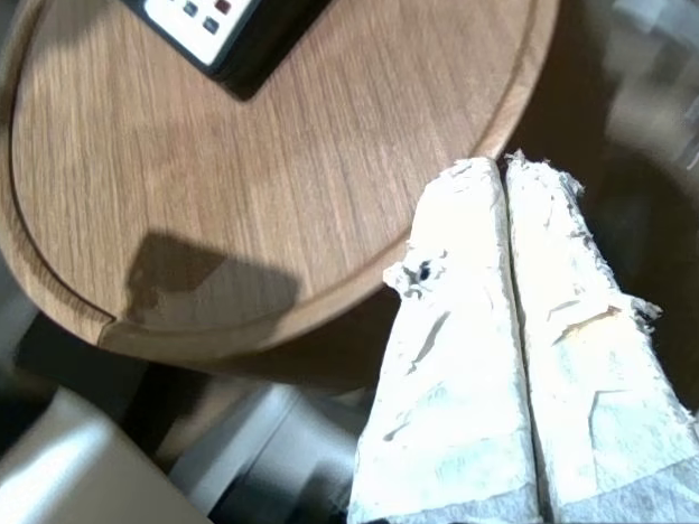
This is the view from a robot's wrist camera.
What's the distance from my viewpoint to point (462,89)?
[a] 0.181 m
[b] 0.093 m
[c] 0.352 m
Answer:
[c]
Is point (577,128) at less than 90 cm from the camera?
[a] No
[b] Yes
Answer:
[b]
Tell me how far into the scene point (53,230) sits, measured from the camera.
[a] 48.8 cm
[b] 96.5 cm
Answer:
[a]
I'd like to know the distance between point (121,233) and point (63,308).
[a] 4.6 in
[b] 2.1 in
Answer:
[b]
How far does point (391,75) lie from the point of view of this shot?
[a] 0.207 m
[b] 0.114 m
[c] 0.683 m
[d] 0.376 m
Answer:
[d]
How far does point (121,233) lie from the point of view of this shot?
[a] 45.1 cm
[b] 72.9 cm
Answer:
[a]
